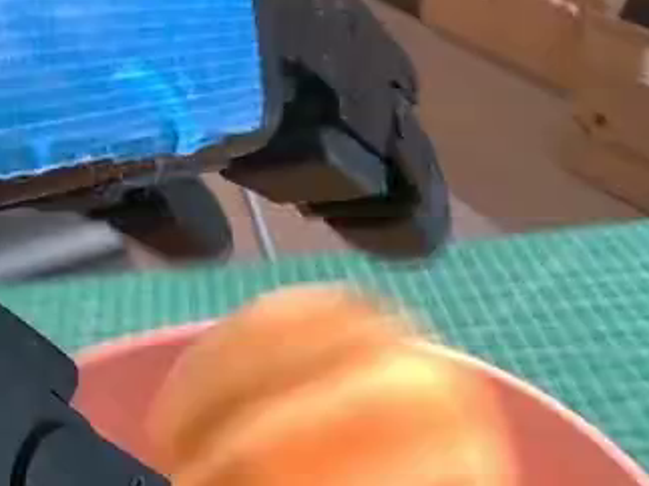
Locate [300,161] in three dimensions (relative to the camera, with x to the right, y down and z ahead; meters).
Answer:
(-0.004, -0.013, 0.129)

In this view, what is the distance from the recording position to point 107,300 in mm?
406

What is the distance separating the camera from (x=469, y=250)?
0.447 m

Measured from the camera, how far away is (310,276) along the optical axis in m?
0.427

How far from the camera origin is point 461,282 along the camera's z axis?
0.421 meters

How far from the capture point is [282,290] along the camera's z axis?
41.5cm

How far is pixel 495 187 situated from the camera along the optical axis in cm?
187.7

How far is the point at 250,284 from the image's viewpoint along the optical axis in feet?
1.375

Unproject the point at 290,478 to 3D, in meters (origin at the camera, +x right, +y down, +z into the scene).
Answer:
(-0.007, 0.048, 0.159)

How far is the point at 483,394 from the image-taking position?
0.727 ft

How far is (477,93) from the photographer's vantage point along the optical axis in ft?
7.681

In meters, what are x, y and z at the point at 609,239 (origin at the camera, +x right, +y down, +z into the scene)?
(0.158, -0.001, 0.456)
